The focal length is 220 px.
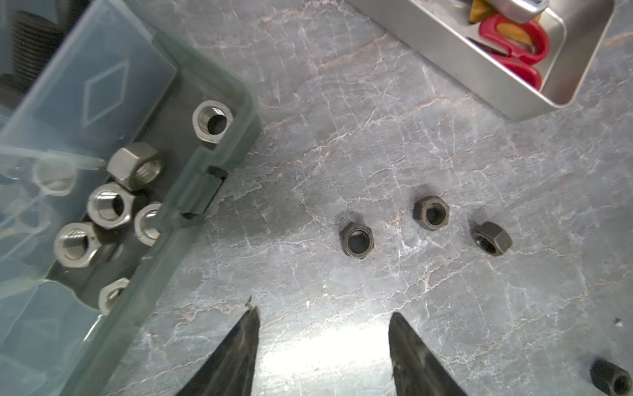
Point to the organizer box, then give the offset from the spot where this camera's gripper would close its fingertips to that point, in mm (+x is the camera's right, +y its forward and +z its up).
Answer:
(212, 191), offset (-57, 20, 53)

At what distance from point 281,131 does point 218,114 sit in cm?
4.0

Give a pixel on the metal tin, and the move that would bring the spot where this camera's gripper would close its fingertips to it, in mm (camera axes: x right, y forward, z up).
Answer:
(513, 89), offset (126, 52, 116)

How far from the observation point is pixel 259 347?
15.1 centimetres

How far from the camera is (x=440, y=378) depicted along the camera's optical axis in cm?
6.1

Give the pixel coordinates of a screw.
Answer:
(32, 32)

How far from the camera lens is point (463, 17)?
165mm

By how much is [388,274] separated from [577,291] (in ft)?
0.53

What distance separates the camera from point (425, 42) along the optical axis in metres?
0.15

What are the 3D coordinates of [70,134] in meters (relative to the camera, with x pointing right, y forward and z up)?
(-0.118, 0.103, 0.027)

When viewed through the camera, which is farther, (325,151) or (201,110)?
(325,151)

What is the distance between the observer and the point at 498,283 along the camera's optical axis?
0.565ft

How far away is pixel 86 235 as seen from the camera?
0.13 metres

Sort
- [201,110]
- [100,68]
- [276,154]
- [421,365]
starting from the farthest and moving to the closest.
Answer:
[276,154]
[201,110]
[100,68]
[421,365]

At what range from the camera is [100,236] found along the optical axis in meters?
0.13

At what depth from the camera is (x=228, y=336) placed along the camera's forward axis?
0.08 meters

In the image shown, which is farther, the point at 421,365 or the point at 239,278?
the point at 239,278

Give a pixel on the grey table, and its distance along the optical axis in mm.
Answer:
[445,309], 167 mm

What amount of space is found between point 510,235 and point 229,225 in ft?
0.69

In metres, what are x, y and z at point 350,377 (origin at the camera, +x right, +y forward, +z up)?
(0.019, 0.159, -0.122)

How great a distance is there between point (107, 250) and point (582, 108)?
357 mm
